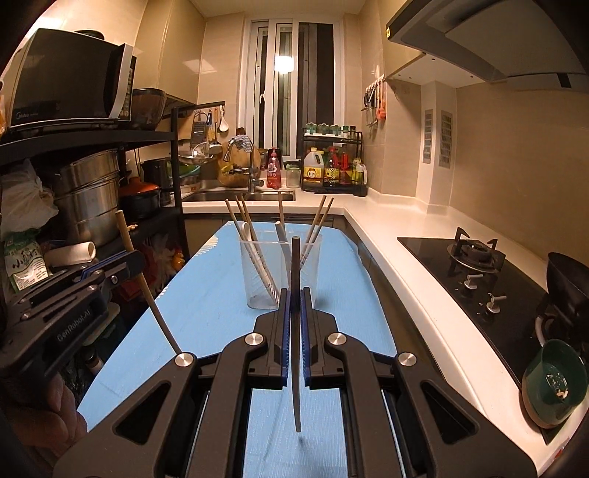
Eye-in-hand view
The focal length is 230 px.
- the point at (305, 112)-the point at (182, 211) closer to camera: the point at (182, 211)
- closest to lens, the point at (386, 252) or the point at (242, 291): the point at (242, 291)
- the point at (386, 252) to the point at (315, 116) dist: 128.6cm
- the point at (315, 116) depth: 145.9cm
- the point at (223, 179) z distance from camera: 145.2cm
- the point at (391, 242) depth estimate: 65.1cm
